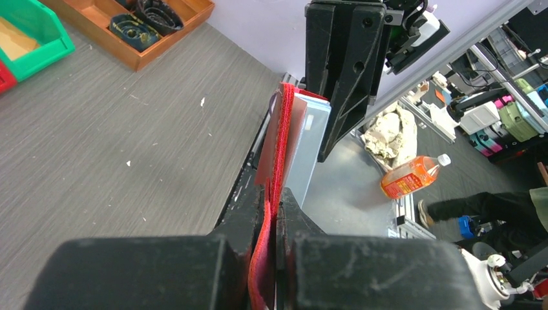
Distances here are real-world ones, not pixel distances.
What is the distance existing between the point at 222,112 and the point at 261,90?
17.2 cm

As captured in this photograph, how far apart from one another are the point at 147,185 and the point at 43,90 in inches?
9.39

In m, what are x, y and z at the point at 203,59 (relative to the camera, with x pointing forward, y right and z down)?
(0.734, -0.184, -0.258)

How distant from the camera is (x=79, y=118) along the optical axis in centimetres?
48.7

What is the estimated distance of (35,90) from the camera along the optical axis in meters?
0.47

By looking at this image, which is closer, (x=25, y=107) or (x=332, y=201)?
(x=25, y=107)

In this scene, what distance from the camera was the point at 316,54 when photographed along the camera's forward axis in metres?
0.23

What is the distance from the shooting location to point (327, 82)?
0.24 metres

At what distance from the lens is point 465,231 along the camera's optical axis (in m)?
2.93

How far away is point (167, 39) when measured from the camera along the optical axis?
0.63 meters

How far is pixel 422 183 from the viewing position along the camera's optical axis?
0.79m

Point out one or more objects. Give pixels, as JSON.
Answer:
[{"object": "cover", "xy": [279, 145]}]

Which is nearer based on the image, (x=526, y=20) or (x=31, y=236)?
(x=31, y=236)

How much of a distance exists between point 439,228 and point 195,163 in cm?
288.9

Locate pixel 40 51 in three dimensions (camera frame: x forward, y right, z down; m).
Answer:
(0.461, -0.389, -0.176)

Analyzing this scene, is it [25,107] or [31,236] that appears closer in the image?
[31,236]

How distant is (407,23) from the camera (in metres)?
0.31

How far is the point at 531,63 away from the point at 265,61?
4547 mm
